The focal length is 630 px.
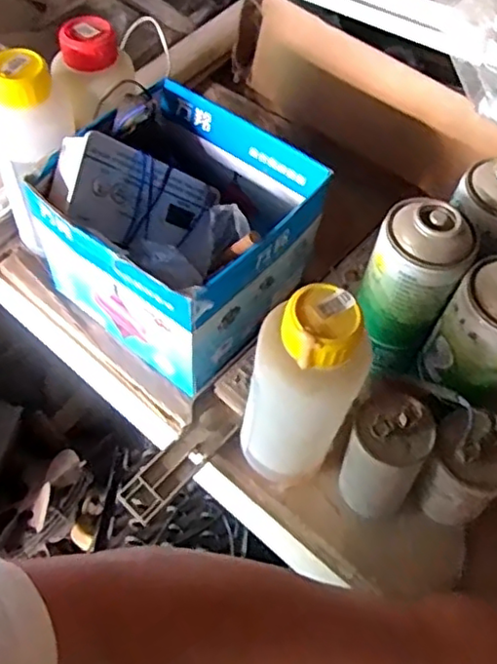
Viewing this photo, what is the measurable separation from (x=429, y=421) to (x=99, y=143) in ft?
0.984

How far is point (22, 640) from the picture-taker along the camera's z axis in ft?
0.897

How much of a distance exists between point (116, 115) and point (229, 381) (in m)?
0.233

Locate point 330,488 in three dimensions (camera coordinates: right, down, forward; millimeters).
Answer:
(62, 117, 491)

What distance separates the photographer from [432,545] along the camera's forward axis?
48.1 cm

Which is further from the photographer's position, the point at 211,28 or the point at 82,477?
the point at 82,477

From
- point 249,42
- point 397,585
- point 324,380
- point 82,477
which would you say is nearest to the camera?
point 324,380

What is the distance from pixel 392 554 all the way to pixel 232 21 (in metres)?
0.579

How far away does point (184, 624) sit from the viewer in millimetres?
354

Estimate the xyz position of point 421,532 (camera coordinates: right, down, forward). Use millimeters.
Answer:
(127, 147, 485)

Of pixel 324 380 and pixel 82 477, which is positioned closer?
pixel 324 380

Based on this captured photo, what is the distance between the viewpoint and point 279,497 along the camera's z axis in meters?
0.487

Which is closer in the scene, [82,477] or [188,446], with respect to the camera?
[188,446]

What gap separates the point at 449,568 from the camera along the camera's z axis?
18.73 inches

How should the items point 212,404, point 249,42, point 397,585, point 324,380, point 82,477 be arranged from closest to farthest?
point 324,380 → point 397,585 → point 212,404 → point 249,42 → point 82,477

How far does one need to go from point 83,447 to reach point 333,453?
955mm

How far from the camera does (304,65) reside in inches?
25.28

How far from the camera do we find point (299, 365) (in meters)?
0.352

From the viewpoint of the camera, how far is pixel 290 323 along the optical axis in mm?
345

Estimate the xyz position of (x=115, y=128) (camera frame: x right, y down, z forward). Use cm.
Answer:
(-10.5, -16.0, 47.6)

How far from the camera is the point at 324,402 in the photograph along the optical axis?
0.373 metres

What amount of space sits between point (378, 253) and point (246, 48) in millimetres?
371

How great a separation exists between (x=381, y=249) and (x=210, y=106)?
0.619 feet
